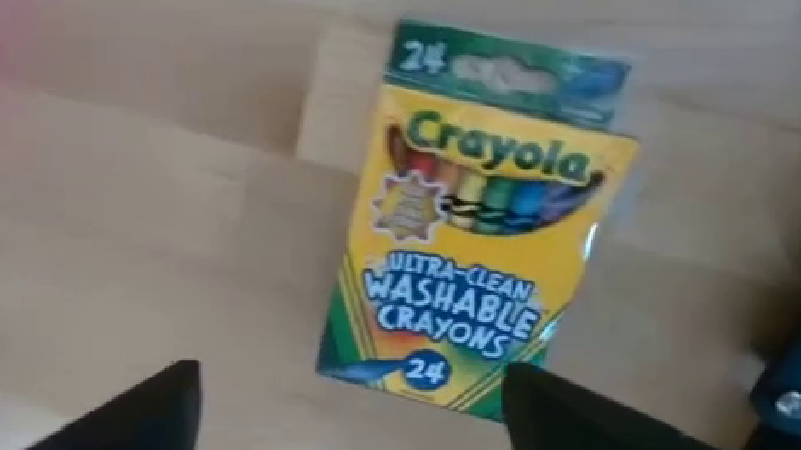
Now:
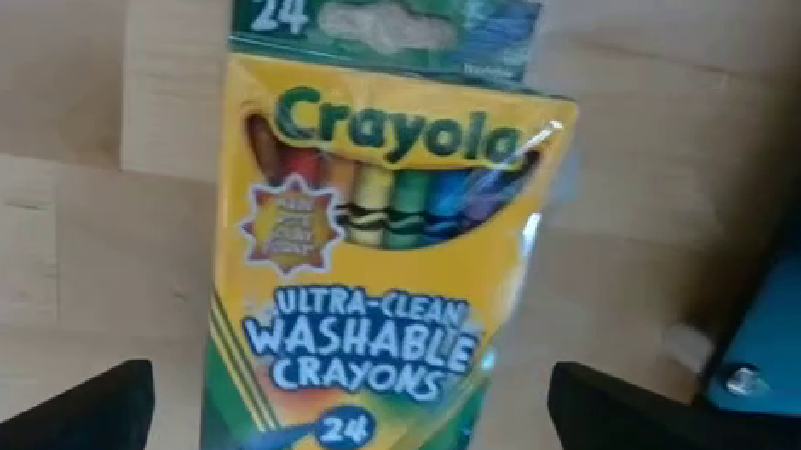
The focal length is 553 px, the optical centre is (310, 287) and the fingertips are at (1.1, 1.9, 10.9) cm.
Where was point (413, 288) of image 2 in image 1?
[491, 266]
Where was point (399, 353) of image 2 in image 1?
[475, 315]
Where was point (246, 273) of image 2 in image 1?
[370, 236]
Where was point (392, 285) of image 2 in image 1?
[476, 261]
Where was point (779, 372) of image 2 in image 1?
out of view
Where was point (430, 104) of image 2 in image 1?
[521, 131]
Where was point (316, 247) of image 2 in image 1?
[424, 224]
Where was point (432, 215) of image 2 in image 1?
[512, 212]
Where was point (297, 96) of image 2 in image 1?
[425, 116]
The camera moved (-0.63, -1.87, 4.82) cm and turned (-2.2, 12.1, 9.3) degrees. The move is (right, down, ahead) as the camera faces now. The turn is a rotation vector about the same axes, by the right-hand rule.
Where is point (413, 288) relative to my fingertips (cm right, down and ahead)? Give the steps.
Match in image 1: (491, 266)
Lens distortion: small
Without the rotation = (491, 266) rotated by (2.2, -12.1, -9.3) degrees = (362, 227)
Shift in y = 227 − 288 = -61 px
Pixels from centre = 227 − 287 = -60 px
Depth = (focal length × move down − pixels from centre × move ahead) ÷ shift = (553 × (-1.87) − (-60) × 4.82) ÷ (-61) = (-1034.11 − (-289.2)) ÷ (-61) = -744.91 ÷ (-61) = 12.2 cm
Right of the camera = (x − centre x) × depth ÷ focal length = (413 − 310) × 12.2 ÷ 553 = 2.3 cm
Down from the camera = (y − centre y) × depth ÷ focal length = (288 − 287) × 12.2 ÷ 553 = 0.0 cm
Offset = (right, down, depth) − fingertips = (2.3, 0.0, 12.2) − (1.1, 1.9, 10.9) = (1.2, -1.9, 1.3) cm
Is that point where the fingertips would close? no
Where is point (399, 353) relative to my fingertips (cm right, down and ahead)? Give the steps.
Match in image 1: (475, 315)
Lens distortion: small
Without the rotation = (475, 315) rotated by (2.2, -12.1, -9.3) degrees = (355, 276)
Shift in y = 276 − 353 = -77 px
Pixels from centre = 276 − 287 = -11 px
Depth = (focal length × move down − pixels from centre × move ahead) ÷ shift = (553 × (-1.87) − (-11) × 4.82) ÷ (-77) = (-1034.11 − (-53.02)) ÷ (-77) = -981.09 ÷ (-77) = 12.7 cm
Right of the camera = (x − centre x) × depth ÷ focal length = (399 − 310) × 12.7 ÷ 553 = 2.0 cm
Down from the camera = (y − centre y) × depth ÷ focal length = (353 − 287) × 12.7 ÷ 553 = 1.5 cm
Offset = (right, down, depth) − fingertips = (2.0, 1.5, 12.7) − (1.1, 1.9, 10.9) = (0.9, -0.4, 1.8) cm
Is that point where the fingertips would close? no
